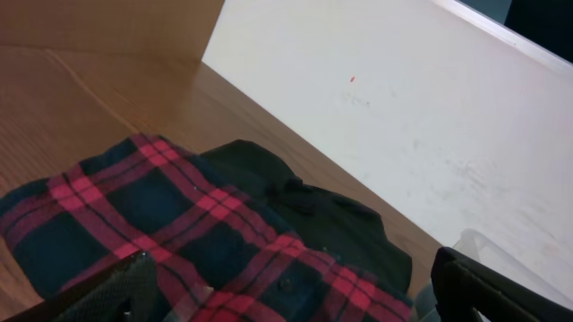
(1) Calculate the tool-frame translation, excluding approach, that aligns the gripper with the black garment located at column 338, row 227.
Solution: Move 6.7 cm right and 17.5 cm down.
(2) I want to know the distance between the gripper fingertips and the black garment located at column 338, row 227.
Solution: I'd put it at 30.1 cm.
